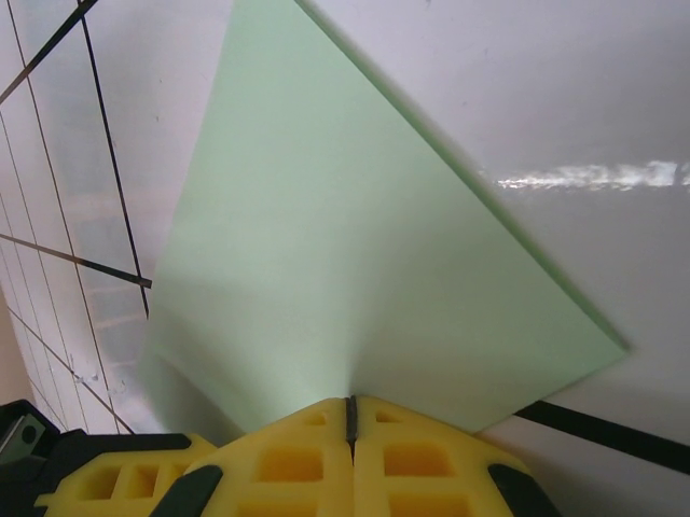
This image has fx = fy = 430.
So how far away from us is the point at column 190, row 153 in this picture, in centimetres? Tell me briefly.
Looks like 11.9 centimeters.
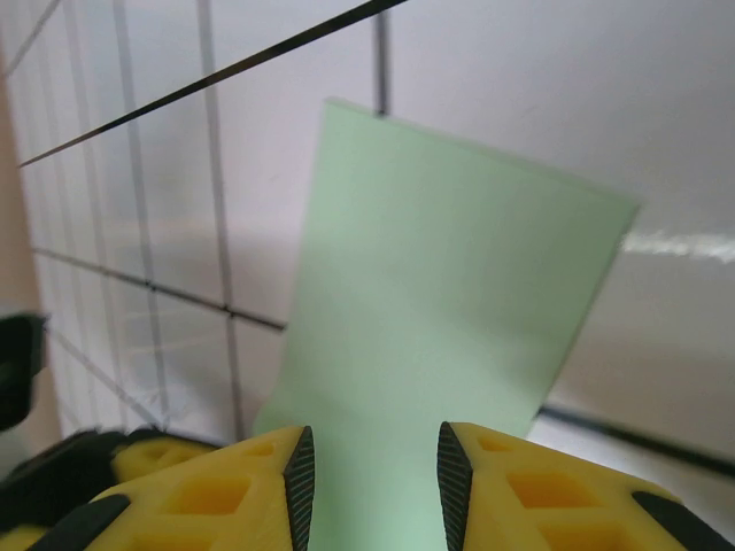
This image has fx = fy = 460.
So how far away from us is the point at column 693, row 454 in this picture, in centimetres? Tell me briefly.
Looks like 8.4 centimeters.
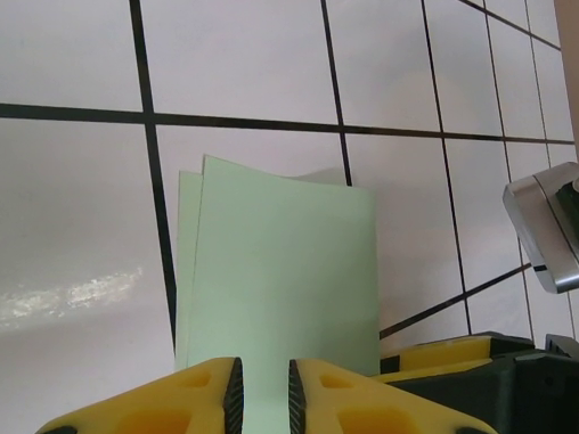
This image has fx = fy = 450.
So how far away from us is the point at column 72, row 309 in this picture, in centimetres? Tell me briefly.
Looks like 12.2 centimeters.
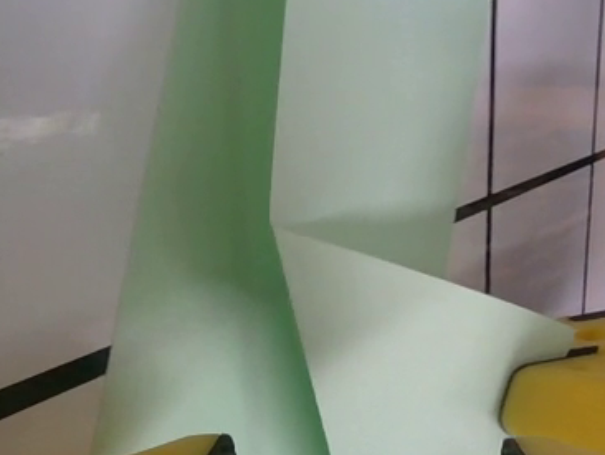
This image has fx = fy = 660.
So how far away from us is the point at column 448, row 158 in this picture, in centimetres? Tell me briefly.
Looks like 16.8 centimeters.
